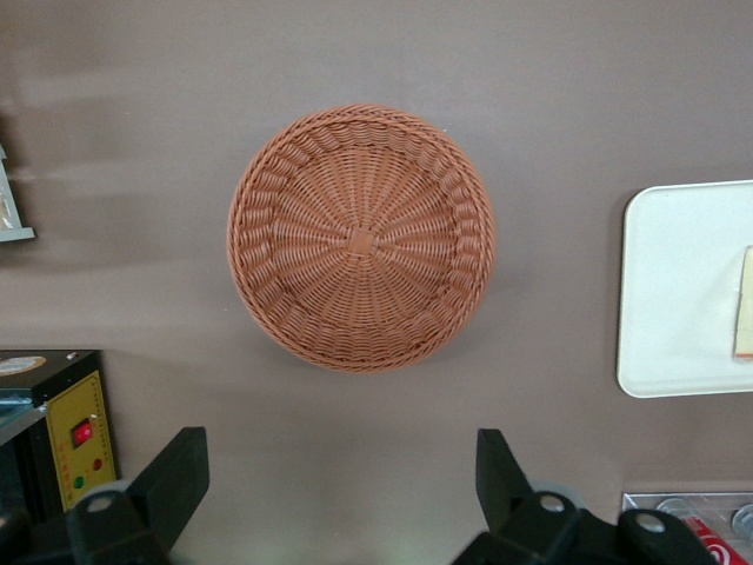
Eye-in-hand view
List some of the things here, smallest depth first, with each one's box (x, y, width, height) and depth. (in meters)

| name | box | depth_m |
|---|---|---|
| black and yellow machine | [0, 350, 118, 173] | 0.508 |
| round wicker basket | [227, 105, 268, 267] | 0.538 |
| white tray | [618, 180, 135, 218] | 0.545 |
| clear plastic container | [622, 492, 131, 72] | 0.611 |

